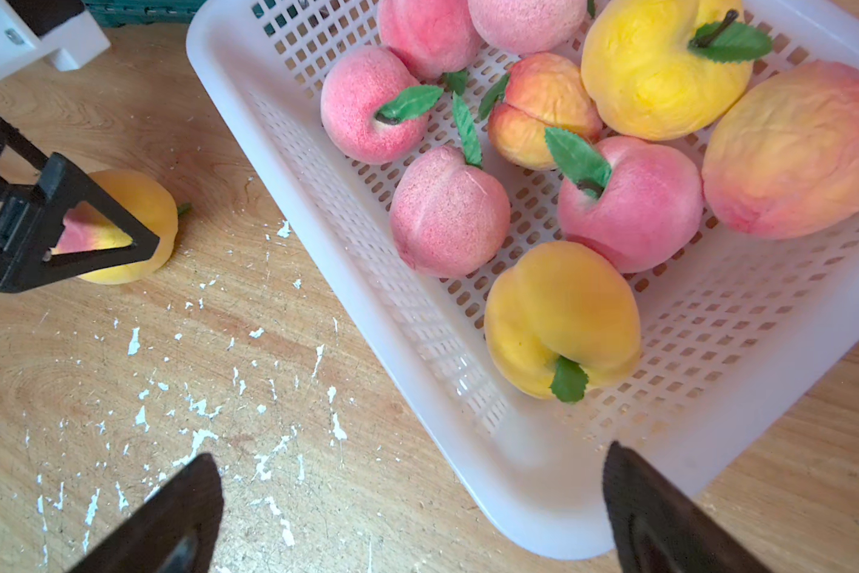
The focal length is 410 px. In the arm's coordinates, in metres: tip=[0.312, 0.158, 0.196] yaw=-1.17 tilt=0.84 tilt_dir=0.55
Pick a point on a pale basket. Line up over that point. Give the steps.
Pale basket: at (215, 68)
Where the gripper would land: (446, 446)
Error right in the picture ≈ -0.138 m
Error up in the picture ≈ 0.194 m
Picture right, in the arm's axes = (cos(yaw), sin(yaw)) = (cos(-1.17), sin(-1.17)) = (0.390, -0.921)
Picture up, in the arm's axes = (-sin(yaw), cos(yaw)) = (0.921, 0.390)
Move = error right × picture right + error up × picture up = -0.138 × (0.390, -0.921) + 0.194 × (0.921, 0.390) = (0.125, 0.203) m
New position = tip + move = (0.312, 0.158) + (0.125, 0.203) = (0.437, 0.361) m
Length of the move = √(0.125² + 0.203²) = 0.238 m
Lined up already (within 0.02 m)? 0.238 ≥ 0.02, so no
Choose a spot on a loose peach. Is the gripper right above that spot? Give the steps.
Loose peach: at (140, 207)
Where the gripper would land: (446, 446)
Error right in the picture ≈ -0.217 m
Error up in the picture ≈ 0.134 m
Picture right, in the arm's axes = (cos(yaw), sin(yaw)) = (cos(-1.17), sin(-1.17)) = (0.390, -0.921)
Picture up, in the arm's axes = (-sin(yaw), cos(yaw)) = (0.921, 0.390)
Move = error right × picture right + error up × picture up = -0.217 × (0.390, -0.921) + 0.134 × (0.921, 0.390) = (0.039, 0.252) m
New position = tip + move = (0.312, 0.158) + (0.039, 0.252) = (0.351, 0.410) m
Length of the move = √(0.039² + 0.252²) = 0.255 m
Lined up (within 0.02 m)? 0.255 ≥ 0.02, so no
